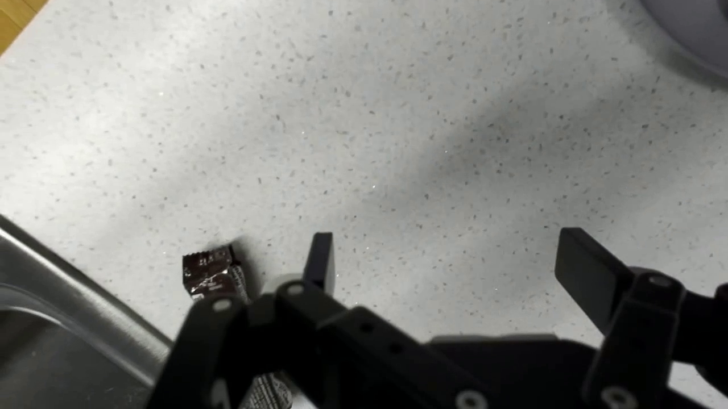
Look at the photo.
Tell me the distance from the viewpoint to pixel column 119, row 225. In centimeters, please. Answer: around 26 centimeters
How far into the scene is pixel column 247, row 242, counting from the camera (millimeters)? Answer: around 263 millimeters
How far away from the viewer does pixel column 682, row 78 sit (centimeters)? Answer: around 23 centimeters
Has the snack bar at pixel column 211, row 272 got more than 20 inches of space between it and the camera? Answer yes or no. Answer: no
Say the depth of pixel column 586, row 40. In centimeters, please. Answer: around 22 centimeters
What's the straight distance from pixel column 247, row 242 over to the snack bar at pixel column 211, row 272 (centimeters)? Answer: around 3 centimeters
